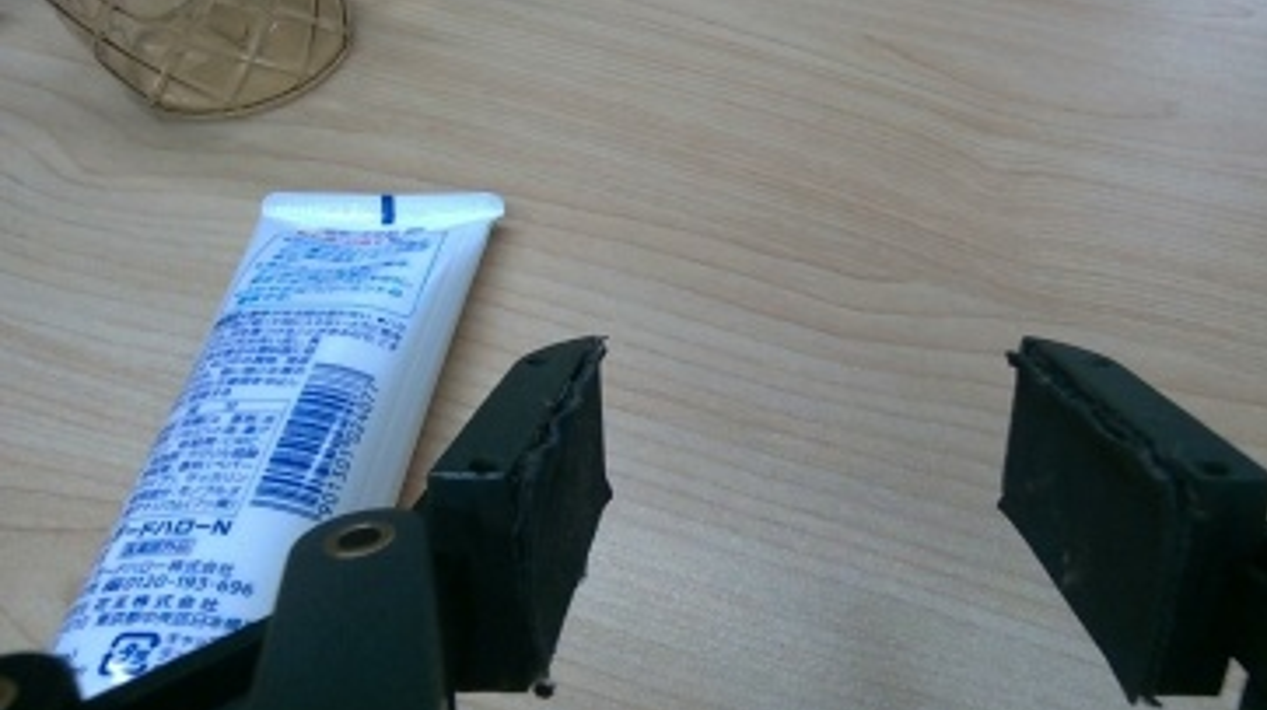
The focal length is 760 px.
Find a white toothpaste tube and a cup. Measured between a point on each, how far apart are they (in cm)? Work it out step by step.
White toothpaste tube: pixel (281, 452), depth ≈ 13.1 cm
Cup: pixel (204, 1), depth ≈ 20.4 cm
Gap across the image ≈ 12.9 cm
Depth gap = 20.4 - 13.1 = 7.3 cm
Straight-line distance = √(gap across the image² + depth gap²) = √(12.9² + 7.3²) = 14.8 cm
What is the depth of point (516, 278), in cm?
19.2
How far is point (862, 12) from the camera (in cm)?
25.6
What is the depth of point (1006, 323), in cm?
18.6
